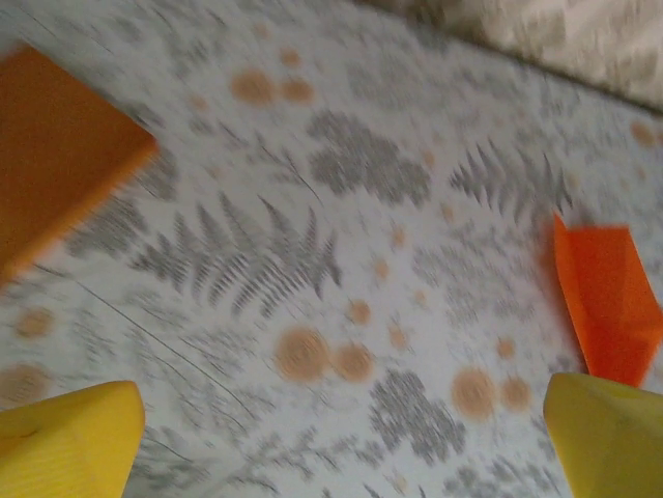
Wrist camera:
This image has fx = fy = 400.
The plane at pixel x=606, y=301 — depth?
0.378 metres
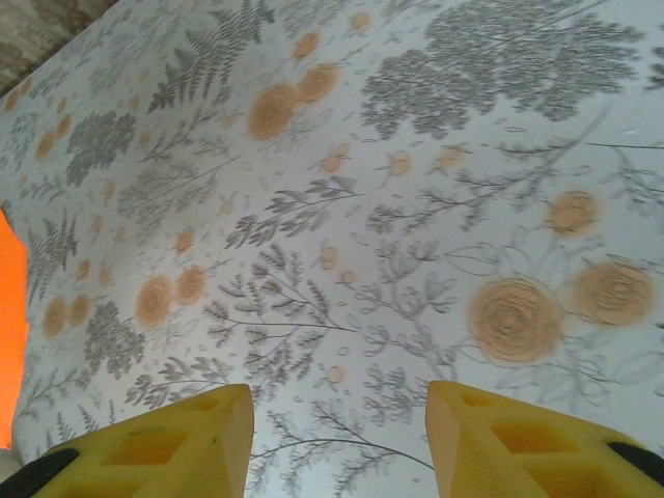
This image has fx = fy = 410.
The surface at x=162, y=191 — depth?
0.348 metres
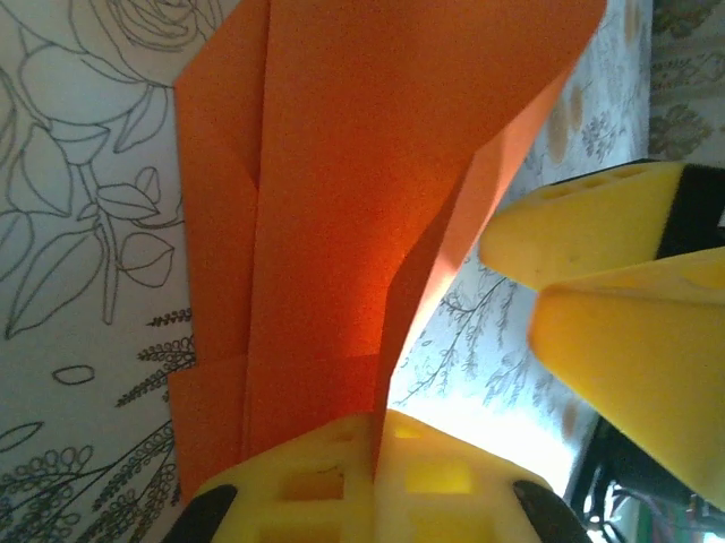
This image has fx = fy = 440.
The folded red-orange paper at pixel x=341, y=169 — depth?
0.100 metres
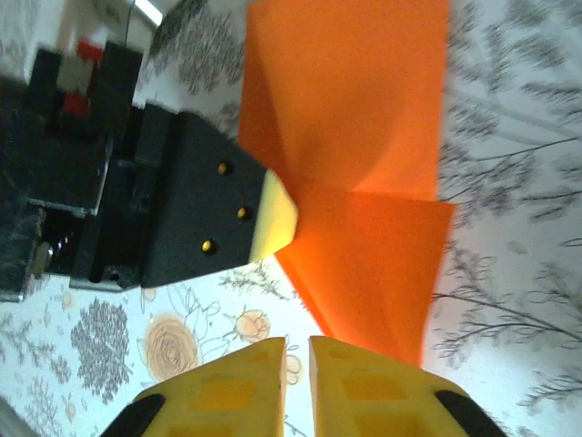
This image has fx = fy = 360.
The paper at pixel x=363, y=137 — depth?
0.149 metres
